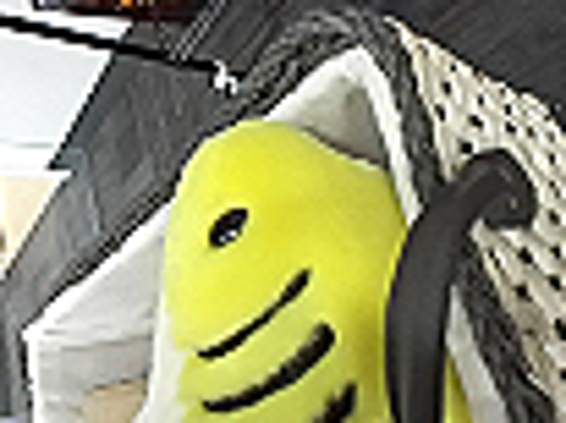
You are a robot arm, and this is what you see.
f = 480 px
For the point at (206, 52) versus the point at (8, 288), closer to the camera is the point at (206, 52).
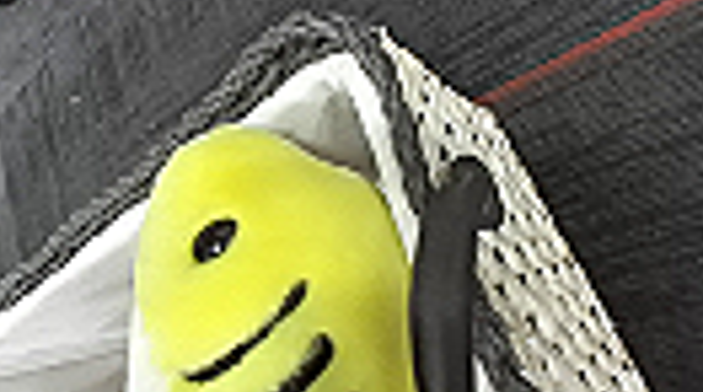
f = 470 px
For the point at (131, 18) versus the point at (29, 83), closer to the camera is the point at (131, 18).
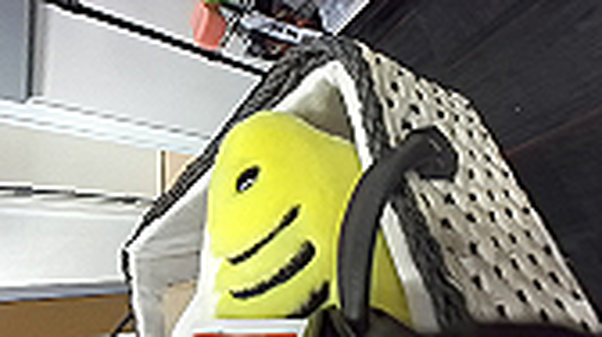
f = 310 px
For the point at (152, 55) versus the point at (550, 152), closer to the camera is the point at (550, 152).
